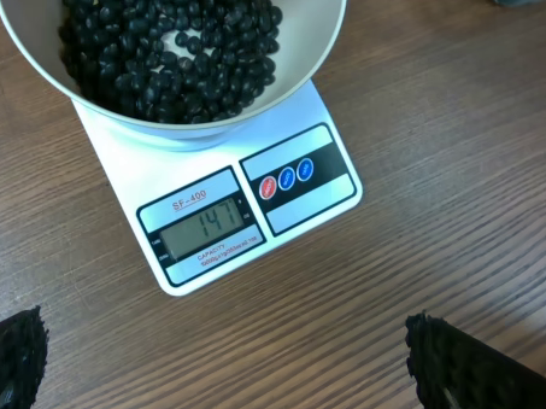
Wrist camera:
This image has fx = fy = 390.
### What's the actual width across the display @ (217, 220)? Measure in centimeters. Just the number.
1.9

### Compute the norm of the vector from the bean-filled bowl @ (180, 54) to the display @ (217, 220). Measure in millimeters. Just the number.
106

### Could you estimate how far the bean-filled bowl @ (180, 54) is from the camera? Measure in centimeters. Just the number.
24.2

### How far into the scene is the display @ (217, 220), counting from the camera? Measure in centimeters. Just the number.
25.5

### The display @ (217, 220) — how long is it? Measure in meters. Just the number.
0.051

